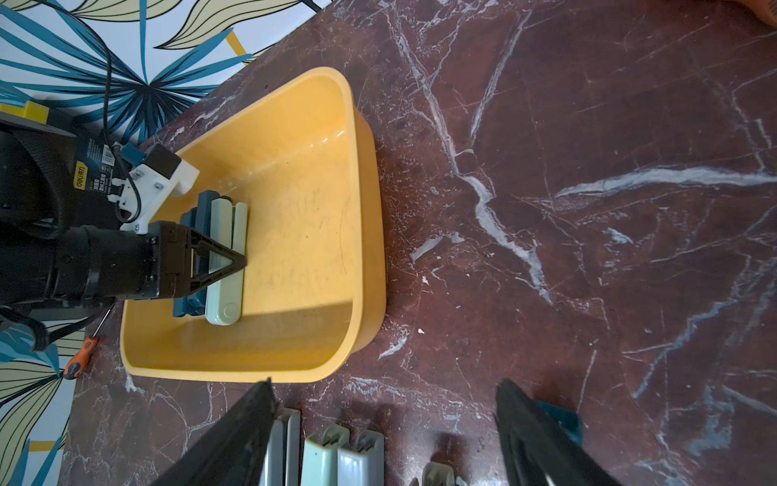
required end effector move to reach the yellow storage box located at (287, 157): Left by 4.8 inches, up by 0.7 inches, forward by 11.4 inches.
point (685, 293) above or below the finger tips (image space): Above.
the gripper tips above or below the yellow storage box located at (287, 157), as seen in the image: Below.
